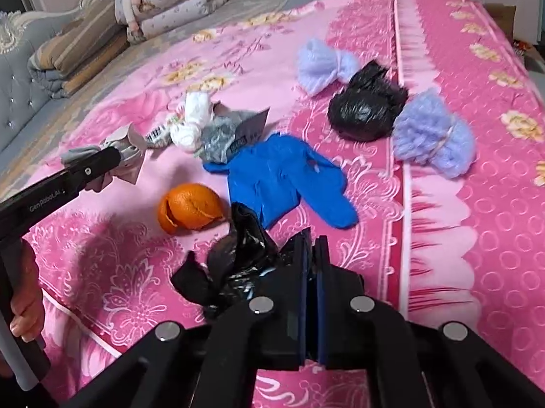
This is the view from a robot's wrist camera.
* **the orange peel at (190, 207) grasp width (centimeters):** 4.2
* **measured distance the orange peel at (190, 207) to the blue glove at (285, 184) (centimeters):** 8.2
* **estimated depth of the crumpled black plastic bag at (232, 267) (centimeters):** 13.9
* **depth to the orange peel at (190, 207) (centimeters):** 23.3
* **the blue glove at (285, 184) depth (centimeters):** 24.0
